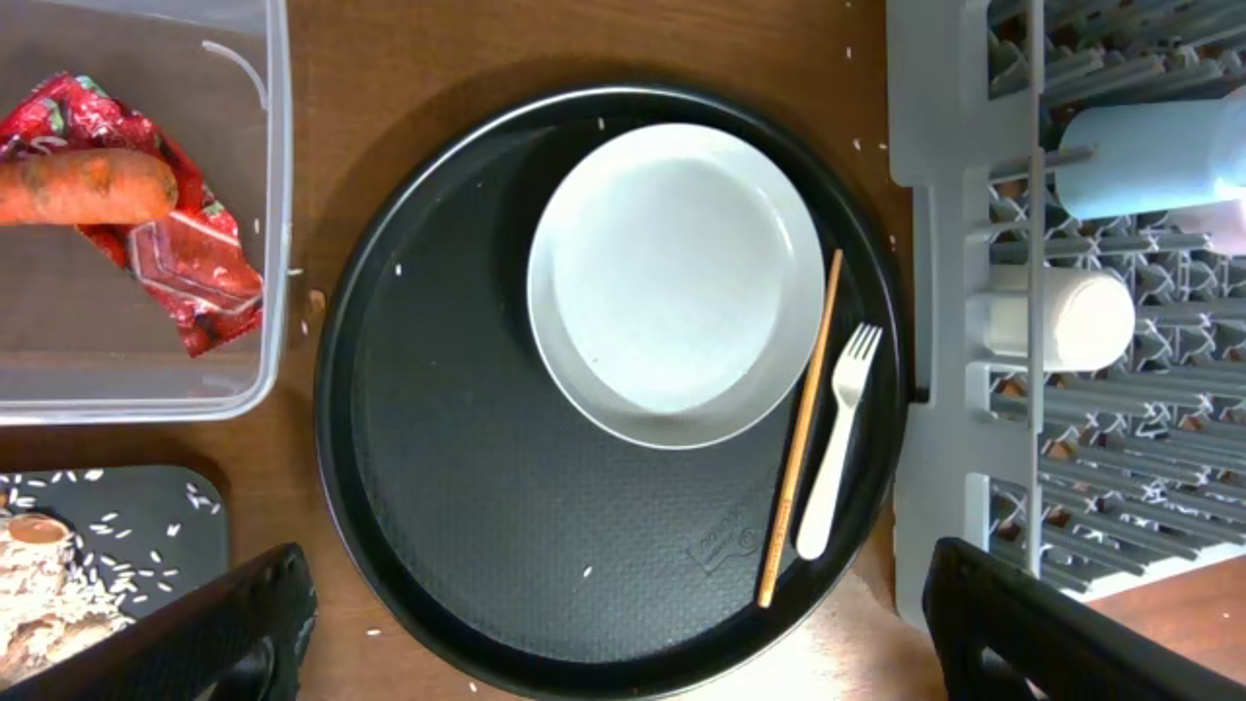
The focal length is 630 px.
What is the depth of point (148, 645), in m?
0.065
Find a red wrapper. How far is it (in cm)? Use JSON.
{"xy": [180, 252], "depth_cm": 29.2}
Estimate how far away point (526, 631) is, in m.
0.368
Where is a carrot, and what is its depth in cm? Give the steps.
Pixel: (106, 185)
Edges: (87, 151), (88, 223)
Size in the image = √((88 - 87)² + (223 - 151)²) = 72 px
True size ≈ 3.0 cm
Distance from the camera = focal length × true size / size in the image = 630 × 3.0 / 72 = 26.2 cm
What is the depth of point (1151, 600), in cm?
55.7
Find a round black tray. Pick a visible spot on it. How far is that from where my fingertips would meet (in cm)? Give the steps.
Where the fingertips would meet: at (618, 575), depth ≈ 9.5 cm
Round black tray: at (555, 544), depth ≈ 37.0 cm
Ahead = object depth - fingertip depth = 37.0 - 9.5 = 27.5 cm
Right of the fingertips ≈ -3.9 cm
Down from the fingertips ≈ 7.9 cm
Distance = √(ahead² + right² + down²) = √(27.5² + (-3.9)² + 7.9²) = 28.9 cm
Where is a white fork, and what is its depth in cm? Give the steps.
Pixel: (853, 363)
Edges: (804, 557), (865, 323)
Size in the image = √((865 - 804)² + (557 - 323)²) = 242 px
True size ≈ 16.1 cm
Distance from the camera = focal length × true size / size in the image = 630 × 16.1 / 242 = 41.9 cm
